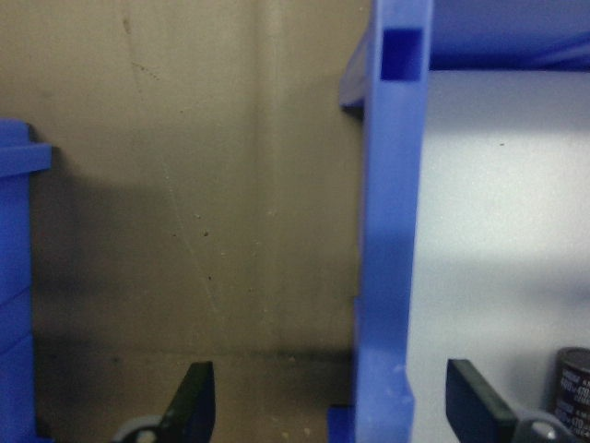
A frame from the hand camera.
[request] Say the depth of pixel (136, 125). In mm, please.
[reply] That's 225 mm.
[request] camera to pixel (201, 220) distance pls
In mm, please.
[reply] About 235 mm.
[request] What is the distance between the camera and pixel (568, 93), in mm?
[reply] About 197 mm from the camera.
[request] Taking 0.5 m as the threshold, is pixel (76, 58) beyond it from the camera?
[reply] no
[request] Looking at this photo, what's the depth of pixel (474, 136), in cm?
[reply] It's 20.4 cm away.
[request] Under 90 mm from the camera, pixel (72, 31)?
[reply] no
